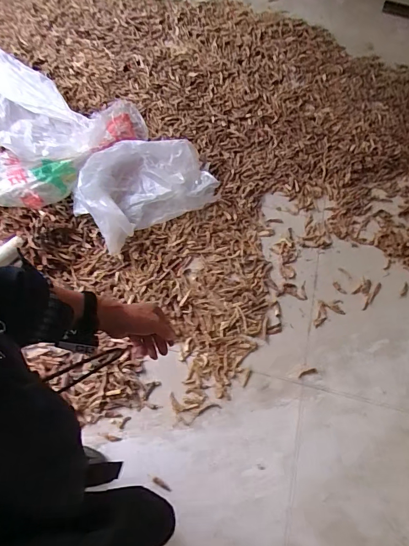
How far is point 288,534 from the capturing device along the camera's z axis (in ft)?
3.793

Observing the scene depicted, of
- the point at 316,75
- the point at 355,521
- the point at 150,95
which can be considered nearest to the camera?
the point at 355,521

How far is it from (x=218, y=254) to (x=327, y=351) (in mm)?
578

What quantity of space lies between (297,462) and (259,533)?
9.47 inches

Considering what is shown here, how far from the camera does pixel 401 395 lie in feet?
4.479

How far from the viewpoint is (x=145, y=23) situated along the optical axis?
6.694 ft

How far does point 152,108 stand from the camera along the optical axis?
6.009 ft

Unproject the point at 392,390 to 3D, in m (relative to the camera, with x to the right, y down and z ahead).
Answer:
(0.693, 0.432, 1.375)

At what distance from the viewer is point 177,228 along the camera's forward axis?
1.596 m

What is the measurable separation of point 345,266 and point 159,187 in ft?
2.798

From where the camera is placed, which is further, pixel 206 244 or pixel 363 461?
pixel 206 244

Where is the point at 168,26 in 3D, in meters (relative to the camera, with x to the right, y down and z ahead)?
(-0.197, -1.368, 2.066)

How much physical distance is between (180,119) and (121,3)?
853 mm

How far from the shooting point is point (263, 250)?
1.603 metres

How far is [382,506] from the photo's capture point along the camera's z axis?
1.183m

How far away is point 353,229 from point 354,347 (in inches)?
21.86

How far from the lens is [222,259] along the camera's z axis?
155.7 cm

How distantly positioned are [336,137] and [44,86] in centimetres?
140.1

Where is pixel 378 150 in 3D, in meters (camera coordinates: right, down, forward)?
(0.881, -0.617, 1.881)

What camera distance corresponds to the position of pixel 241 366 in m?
1.376

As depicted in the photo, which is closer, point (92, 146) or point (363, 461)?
point (363, 461)

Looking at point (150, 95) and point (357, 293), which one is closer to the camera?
point (357, 293)

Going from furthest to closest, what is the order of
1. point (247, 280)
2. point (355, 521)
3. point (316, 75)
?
1. point (316, 75)
2. point (247, 280)
3. point (355, 521)
